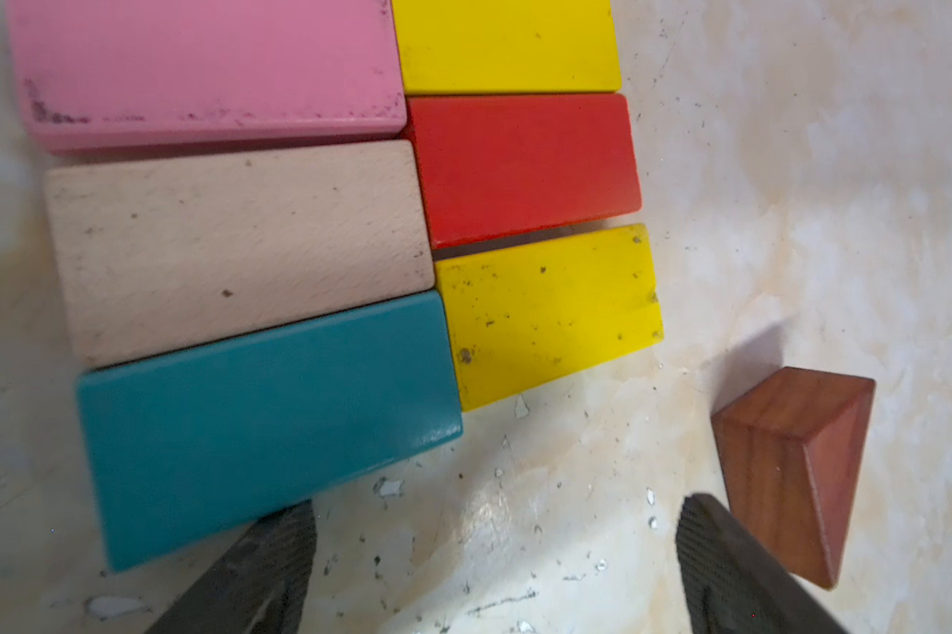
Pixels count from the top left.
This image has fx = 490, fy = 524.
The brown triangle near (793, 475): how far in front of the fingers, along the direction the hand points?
3.5cm

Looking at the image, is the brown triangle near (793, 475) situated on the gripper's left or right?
right

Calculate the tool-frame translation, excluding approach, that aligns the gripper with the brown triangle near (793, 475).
right 8.8cm; down 2.9cm

